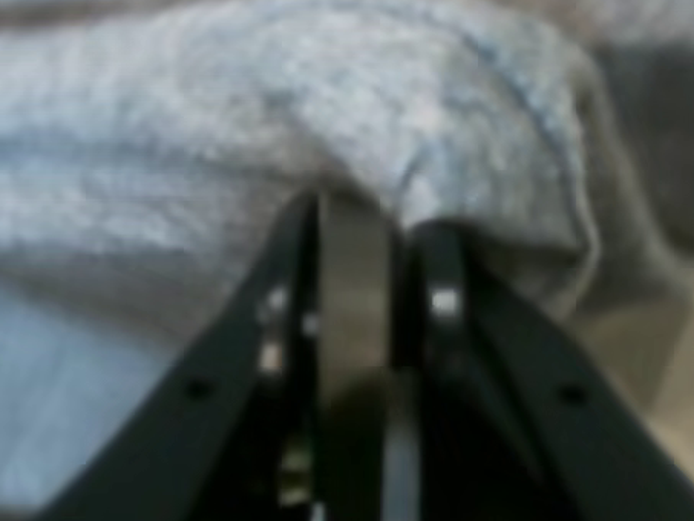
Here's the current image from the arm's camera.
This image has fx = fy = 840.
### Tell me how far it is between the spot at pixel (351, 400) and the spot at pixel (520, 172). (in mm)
42 millimeters.

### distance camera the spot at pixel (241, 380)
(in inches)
3.3 inches.

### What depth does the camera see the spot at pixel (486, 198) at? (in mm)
111 millimeters.

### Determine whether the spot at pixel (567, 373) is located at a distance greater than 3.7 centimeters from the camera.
Yep.

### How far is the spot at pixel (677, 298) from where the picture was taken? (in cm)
15.8 centimeters.

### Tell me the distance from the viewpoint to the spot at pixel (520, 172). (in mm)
113 millimeters.

